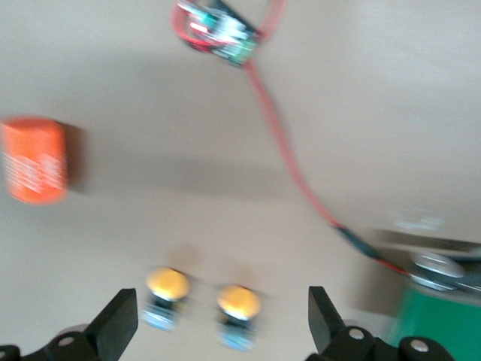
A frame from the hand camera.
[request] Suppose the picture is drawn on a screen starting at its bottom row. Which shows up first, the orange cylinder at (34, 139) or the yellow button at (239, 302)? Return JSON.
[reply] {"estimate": "the yellow button"}
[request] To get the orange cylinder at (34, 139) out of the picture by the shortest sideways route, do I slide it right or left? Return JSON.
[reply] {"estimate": "left"}
